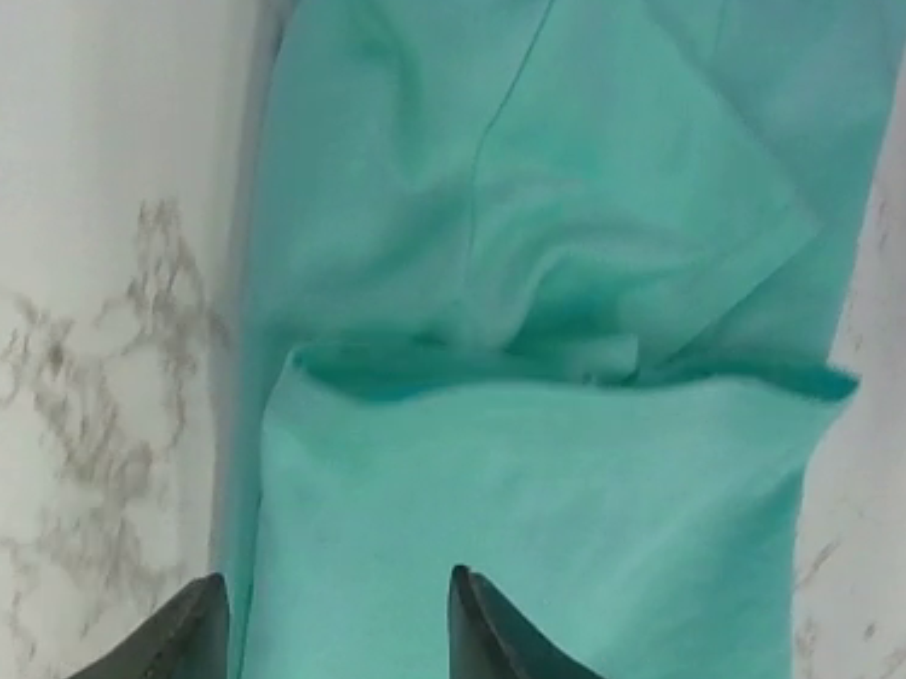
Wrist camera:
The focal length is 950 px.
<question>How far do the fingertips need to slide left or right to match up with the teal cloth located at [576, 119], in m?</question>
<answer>right: 0.073</answer>
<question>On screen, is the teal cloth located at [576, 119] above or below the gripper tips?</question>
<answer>above</answer>
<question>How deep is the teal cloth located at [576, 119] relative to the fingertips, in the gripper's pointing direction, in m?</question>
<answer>0.187</answer>
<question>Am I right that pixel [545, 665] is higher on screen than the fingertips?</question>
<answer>no</answer>
